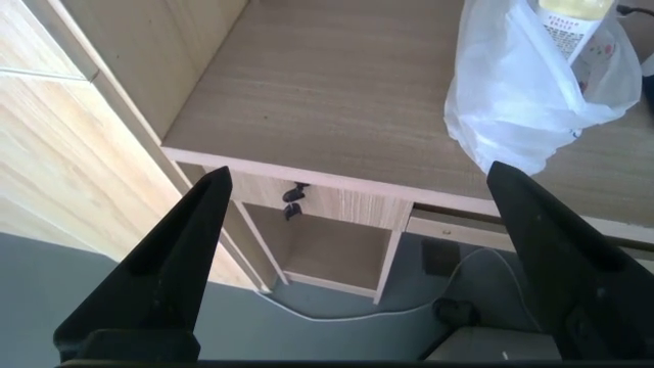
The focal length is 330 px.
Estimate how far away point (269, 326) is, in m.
0.997
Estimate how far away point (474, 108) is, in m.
0.328
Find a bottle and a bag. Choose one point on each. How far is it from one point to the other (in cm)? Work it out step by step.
Bottle: pixel (570, 16), depth ≈ 32.1 cm
Bag: pixel (521, 110), depth ≈ 29.9 cm
Difference in the image plane ≈ 11.5 cm
Depth difference = 32.1 − 29.9 = 2.2 cm
Straight-line distance = √(difference in the image plane² + depth difference²) = √(11.5² + 2.2²) = 11.7 cm
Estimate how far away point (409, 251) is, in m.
1.088
